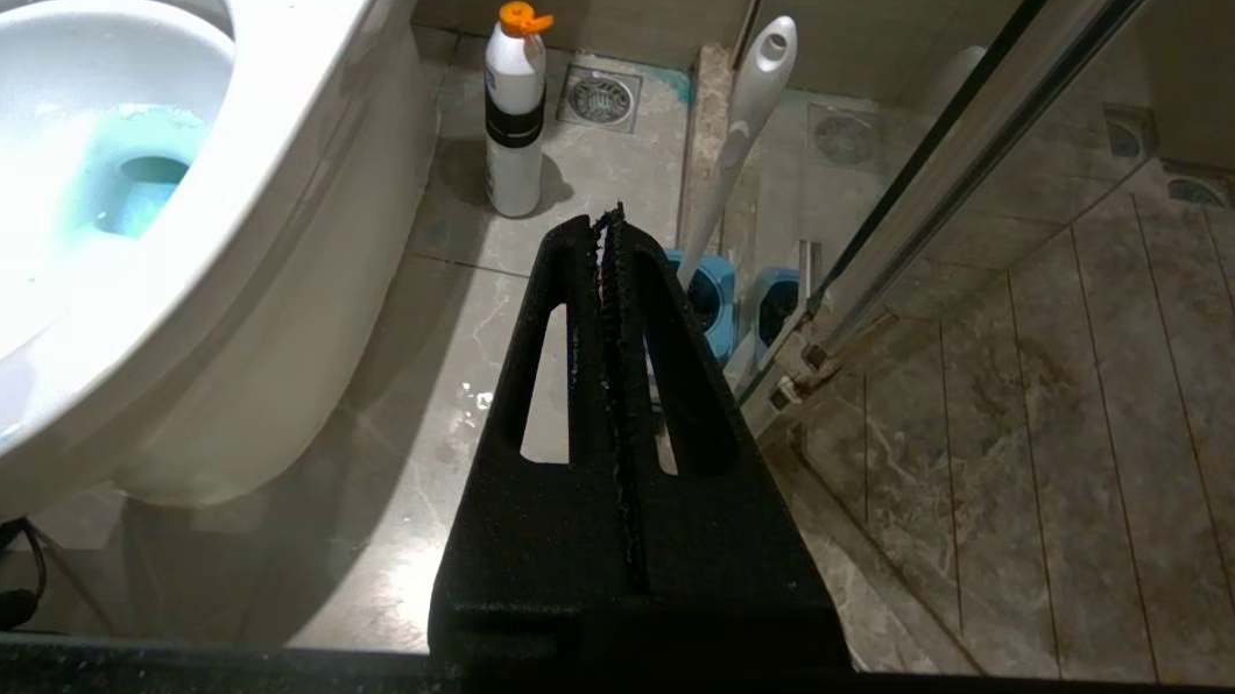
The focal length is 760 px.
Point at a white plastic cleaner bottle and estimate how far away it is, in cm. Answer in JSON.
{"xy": [516, 49], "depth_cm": 67.8}
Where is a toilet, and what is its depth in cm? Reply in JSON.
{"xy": [107, 130], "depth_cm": 60.1}
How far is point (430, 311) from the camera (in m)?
0.816
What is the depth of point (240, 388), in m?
0.582
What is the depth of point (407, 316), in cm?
81.4
